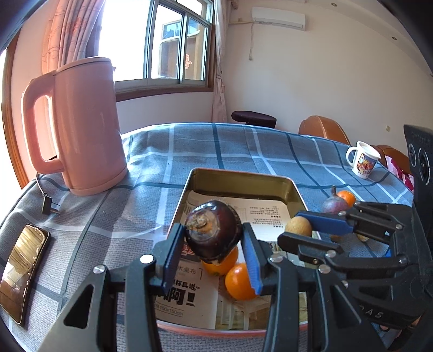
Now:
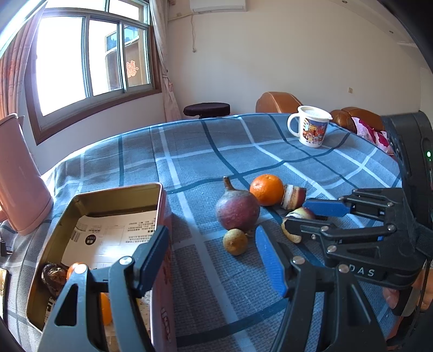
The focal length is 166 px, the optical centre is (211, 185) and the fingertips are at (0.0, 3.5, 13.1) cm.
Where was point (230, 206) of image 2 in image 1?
[338, 206]
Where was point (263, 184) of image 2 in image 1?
[346, 197]
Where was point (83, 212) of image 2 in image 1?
[194, 187]
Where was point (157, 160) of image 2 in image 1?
[254, 157]
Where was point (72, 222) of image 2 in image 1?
[187, 194]
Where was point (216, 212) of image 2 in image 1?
[326, 210]
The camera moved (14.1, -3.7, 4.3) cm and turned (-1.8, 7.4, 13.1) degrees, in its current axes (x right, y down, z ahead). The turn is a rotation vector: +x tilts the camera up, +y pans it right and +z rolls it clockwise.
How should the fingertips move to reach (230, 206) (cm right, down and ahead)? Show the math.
Same point in image 1: (338, 206)
Lens distortion: too large to triangulate
Depth ≈ 16.6 cm
Right of the camera = (x - centre x) · depth / focal length = (230 - 211) · 16.6 / 166 = 1.9 cm
Down from the camera = (y - centre y) · depth / focal length = (206 - 185) · 16.6 / 166 = 2.1 cm
From the fingertips = (right, down, depth) - fingertips = (1.9, 2.1, 16.6) - (0.0, 3.5, 13.1) = (1.9, -1.4, 3.5) cm
Between the fingers? no
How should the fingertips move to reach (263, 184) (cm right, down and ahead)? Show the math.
Same point in image 1: (346, 197)
Lens distortion: too large to triangulate
Depth ≈ 20.8 cm
Right of the camera ≈ 6.7 cm
Down from the camera ≈ -0.1 cm
From the fingertips = (right, down, depth) - fingertips = (6.7, -0.1, 20.8) - (0.0, 3.5, 13.1) = (6.7, -3.6, 7.7) cm
Between the fingers? no
